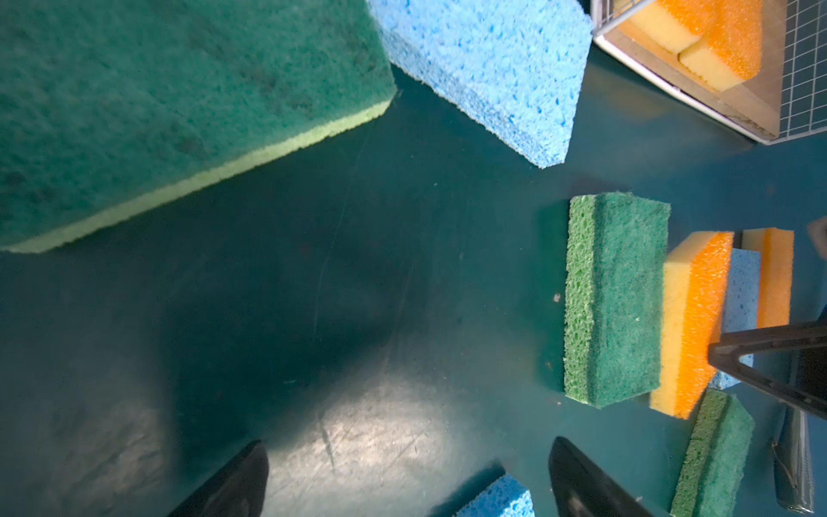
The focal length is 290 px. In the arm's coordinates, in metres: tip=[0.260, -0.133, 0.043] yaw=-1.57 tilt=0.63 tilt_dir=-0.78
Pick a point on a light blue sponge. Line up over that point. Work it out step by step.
Light blue sponge: pixel (745, 266)
Spot straight below the gripper: (376, 397)
Gap right in the image ~ 0.350 m
Gap up in the image ~ 0.048 m
Image right, in the arm's axes = (cos(yaw), sin(yaw)) = (cos(-1.57), sin(-1.57)) = (0.001, -1.000)
Image up, in the arm's axes = (-sin(yaw), cos(yaw)) = (1.000, 0.001)
Move = gap right * image right + gap up * image up = 0.350 * (0.001, -1.000) + 0.048 * (1.000, 0.001) = (0.048, -0.350) m
New position = tip + move = (0.260, -0.133) + (0.048, -0.350) = (0.308, -0.483) m
Length of the move = sqrt(0.048**2 + (-0.350)**2) = 0.353 m
Already lined up (within 0.02 m)? 0.353 >= 0.02, so no
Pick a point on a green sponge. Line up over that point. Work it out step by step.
Green sponge: pixel (616, 255)
Spot straight below the gripper: (376, 397)
Gap right in the image ~ 0.131 m
Gap up in the image ~ 0.056 m
Image right, in the arm's axes = (cos(yaw), sin(yaw)) = (cos(-1.57), sin(-1.57)) = (0.001, -1.000)
Image up, in the arm's axes = (-sin(yaw), cos(yaw)) = (1.000, 0.001)
Move = gap right * image right + gap up * image up = 0.131 * (0.001, -1.000) + 0.056 * (1.000, 0.001) = (0.056, -0.131) m
New position = tip + move = (0.260, -0.133) + (0.056, -0.131) = (0.316, -0.264) m
Length of the move = sqrt(0.056**2 + (-0.131)**2) = 0.142 m
Already lined up (within 0.02 m)? 0.142 >= 0.02, so no
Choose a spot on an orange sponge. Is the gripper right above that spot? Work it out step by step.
Orange sponge: pixel (696, 268)
Spot straight below the gripper: (376, 397)
Gap right in the image ~ 0.203 m
Gap up in the image ~ 0.049 m
Image right, in the arm's axes = (cos(yaw), sin(yaw)) = (cos(-1.57), sin(-1.57)) = (0.001, -1.000)
Image up, in the arm's axes = (-sin(yaw), cos(yaw)) = (1.000, 0.001)
Move = gap right * image right + gap up * image up = 0.203 * (0.001, -1.000) + 0.049 * (1.000, 0.001) = (0.049, -0.203) m
New position = tip + move = (0.260, -0.133) + (0.049, -0.203) = (0.309, -0.336) m
Length of the move = sqrt(0.049**2 + (-0.203)**2) = 0.209 m
Lined up (within 0.02 m)? 0.209 >= 0.02, so no
